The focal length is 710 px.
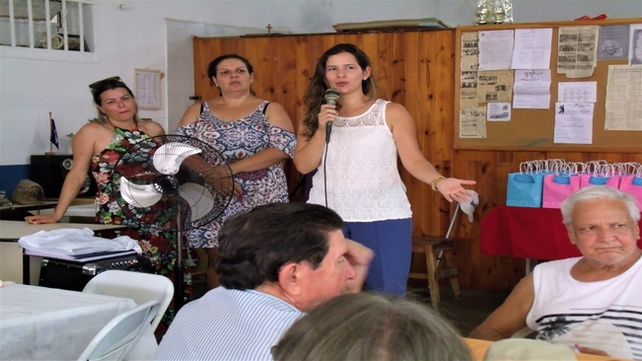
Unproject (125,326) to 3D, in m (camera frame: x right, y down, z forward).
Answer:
(-0.55, 0.41, 1.99)

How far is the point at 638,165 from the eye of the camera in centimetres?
433

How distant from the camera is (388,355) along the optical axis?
34.1 inches

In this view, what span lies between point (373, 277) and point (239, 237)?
4.27ft

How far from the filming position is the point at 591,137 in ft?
14.7

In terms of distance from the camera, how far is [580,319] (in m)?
2.02

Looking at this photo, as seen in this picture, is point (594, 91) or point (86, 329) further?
point (594, 91)

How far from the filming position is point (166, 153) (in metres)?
2.84

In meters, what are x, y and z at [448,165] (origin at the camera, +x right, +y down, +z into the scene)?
(0.87, -0.10, 4.88)

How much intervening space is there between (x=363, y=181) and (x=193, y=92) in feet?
10.5

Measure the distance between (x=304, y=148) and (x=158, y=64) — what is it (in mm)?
3071

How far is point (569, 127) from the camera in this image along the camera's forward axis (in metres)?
4.54

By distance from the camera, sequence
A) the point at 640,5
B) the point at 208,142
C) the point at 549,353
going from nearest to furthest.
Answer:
the point at 549,353
the point at 208,142
the point at 640,5

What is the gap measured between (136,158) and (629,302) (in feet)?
6.16

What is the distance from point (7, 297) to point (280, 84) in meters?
3.35

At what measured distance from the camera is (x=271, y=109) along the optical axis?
139 inches

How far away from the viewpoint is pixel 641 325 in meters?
1.92

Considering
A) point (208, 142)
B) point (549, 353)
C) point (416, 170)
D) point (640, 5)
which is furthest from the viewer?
point (640, 5)

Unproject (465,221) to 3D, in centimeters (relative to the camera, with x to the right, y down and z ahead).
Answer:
(100, 28, 492)

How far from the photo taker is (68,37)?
17.0 ft

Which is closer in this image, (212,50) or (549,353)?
(549,353)

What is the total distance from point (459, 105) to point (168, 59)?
2.36m

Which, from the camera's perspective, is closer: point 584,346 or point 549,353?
point 549,353
